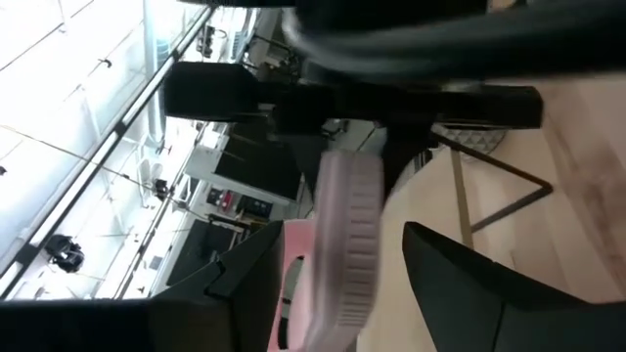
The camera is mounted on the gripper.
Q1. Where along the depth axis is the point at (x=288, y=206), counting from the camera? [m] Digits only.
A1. 5.223

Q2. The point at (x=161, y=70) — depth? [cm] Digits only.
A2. 338.9

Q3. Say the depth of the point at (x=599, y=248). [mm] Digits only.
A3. 311

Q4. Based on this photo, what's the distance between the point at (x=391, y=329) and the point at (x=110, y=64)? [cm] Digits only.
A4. 417.5

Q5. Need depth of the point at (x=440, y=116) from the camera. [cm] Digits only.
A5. 15.6

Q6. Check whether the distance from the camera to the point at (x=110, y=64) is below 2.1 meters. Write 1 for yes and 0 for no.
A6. 0

